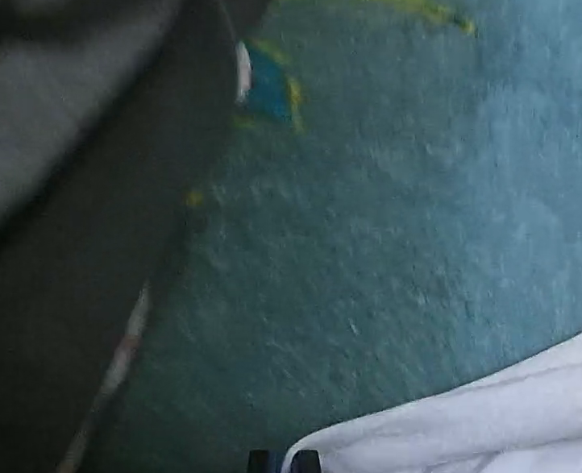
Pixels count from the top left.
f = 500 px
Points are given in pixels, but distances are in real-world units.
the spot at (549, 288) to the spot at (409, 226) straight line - 0.052 m
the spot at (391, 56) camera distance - 0.196 m
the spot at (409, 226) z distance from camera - 0.165 m
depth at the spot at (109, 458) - 0.152 m
